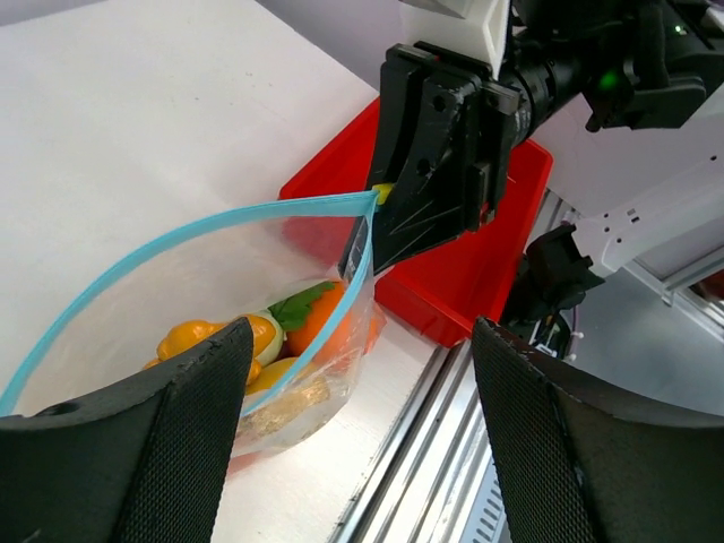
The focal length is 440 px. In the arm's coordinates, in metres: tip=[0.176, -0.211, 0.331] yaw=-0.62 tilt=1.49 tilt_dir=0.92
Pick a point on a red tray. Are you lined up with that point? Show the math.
Red tray: at (413, 293)
Where the gripper would land if lowered straight down: (243, 483)
Error right in the picture ≈ 0.150 m
Error up in the picture ≈ 0.191 m
Picture right, in the arm's axes = (cos(yaw), sin(yaw)) = (cos(-0.62), sin(-0.62)) = (0.814, -0.581)
Picture up, in the arm's axes = (-sin(yaw), cos(yaw)) = (0.581, 0.814)
Move = error right · picture right + error up · picture up = 0.150 · (0.814, -0.581) + 0.191 · (0.581, 0.814) = (0.233, 0.068) m
Goal = tip + move = (0.176, -0.211) + (0.233, 0.068) = (0.409, -0.143) m
Length of the move = √(0.233² + 0.068²) = 0.243 m
Lined up (within 0.02 m)? 0.243 ≥ 0.02, so no
